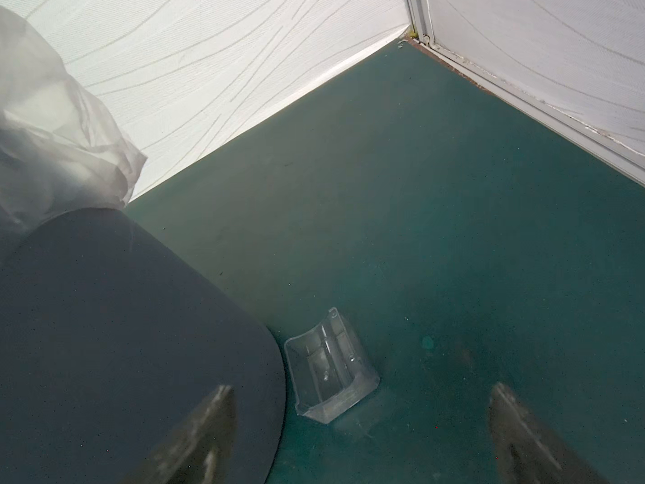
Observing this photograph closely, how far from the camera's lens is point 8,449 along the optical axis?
12.8 centimetres

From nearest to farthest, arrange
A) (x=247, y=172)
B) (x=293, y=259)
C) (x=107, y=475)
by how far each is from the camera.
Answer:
(x=107, y=475) → (x=293, y=259) → (x=247, y=172)

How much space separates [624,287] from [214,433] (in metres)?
0.269

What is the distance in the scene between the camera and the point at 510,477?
8.0 centimetres

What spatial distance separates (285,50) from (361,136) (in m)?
0.260

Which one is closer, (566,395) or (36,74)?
(36,74)

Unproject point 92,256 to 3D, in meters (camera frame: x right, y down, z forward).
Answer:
(-0.107, 0.006, 0.158)

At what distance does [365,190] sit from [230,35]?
37.9cm

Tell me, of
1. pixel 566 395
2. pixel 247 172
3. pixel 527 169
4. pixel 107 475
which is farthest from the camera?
pixel 247 172

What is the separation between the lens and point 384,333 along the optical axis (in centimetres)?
26.0

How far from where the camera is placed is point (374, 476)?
0.211 m

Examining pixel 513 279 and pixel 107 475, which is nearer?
pixel 107 475

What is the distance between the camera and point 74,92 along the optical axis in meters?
0.165

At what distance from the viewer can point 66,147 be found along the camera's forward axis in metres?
0.155

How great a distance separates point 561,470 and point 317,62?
2.116ft

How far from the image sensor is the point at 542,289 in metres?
0.221

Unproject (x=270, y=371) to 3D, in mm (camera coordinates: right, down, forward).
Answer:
(-41, 101, 266)

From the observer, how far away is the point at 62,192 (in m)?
0.149

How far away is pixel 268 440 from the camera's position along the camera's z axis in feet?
0.808

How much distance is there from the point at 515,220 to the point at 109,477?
1.032 ft

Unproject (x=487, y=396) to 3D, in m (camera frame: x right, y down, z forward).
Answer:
(0.115, 0.100, 0.203)

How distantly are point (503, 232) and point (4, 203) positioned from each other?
0.311m
